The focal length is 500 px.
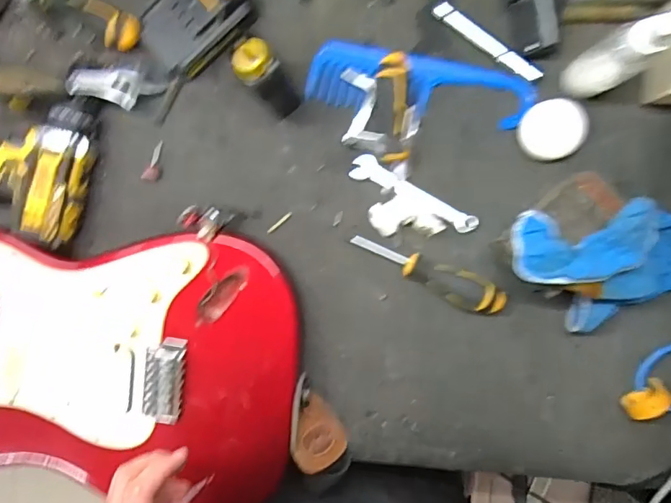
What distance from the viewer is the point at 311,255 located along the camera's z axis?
1.712 feet

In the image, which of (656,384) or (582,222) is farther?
(656,384)

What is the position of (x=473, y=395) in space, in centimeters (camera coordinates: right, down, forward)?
(14.4, 15.2, 53.2)

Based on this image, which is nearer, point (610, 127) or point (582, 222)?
point (582, 222)

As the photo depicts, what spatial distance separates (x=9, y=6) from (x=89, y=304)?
1.136ft

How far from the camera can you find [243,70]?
1.329 feet

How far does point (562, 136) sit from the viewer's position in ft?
1.588

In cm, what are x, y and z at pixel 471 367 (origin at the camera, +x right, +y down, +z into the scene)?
(14.2, 12.1, 53.0)

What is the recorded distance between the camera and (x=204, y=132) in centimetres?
52.2

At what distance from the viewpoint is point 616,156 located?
499 millimetres

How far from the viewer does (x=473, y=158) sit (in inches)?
20.46

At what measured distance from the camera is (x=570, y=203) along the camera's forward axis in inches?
17.88

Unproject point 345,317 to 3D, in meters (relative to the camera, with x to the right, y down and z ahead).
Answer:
(0.010, 0.069, 0.519)

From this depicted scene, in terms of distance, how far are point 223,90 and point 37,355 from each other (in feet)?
1.135

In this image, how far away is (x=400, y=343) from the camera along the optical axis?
20.68 inches

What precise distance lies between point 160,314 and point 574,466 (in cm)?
45.7

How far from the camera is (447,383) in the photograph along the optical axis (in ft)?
1.754

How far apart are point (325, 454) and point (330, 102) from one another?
0.369 metres

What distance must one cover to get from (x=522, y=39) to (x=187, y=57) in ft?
1.101

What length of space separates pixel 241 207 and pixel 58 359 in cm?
25.3
